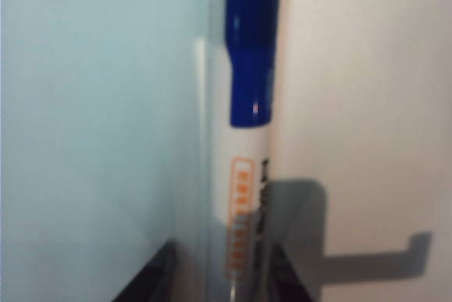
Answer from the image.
Need depth of the blue marker seen at (246, 123) from the camera. In cm, please.
7.9 cm
Relative to the gripper, how far over to the left or right is the blue marker seen at (246, 123)? In cm, please.
0.7 cm right
What vertical jog, in the gripper frame, puts the fingertips in line with the blue marker seen at (246, 123)? In cm, please.
3.9 cm up
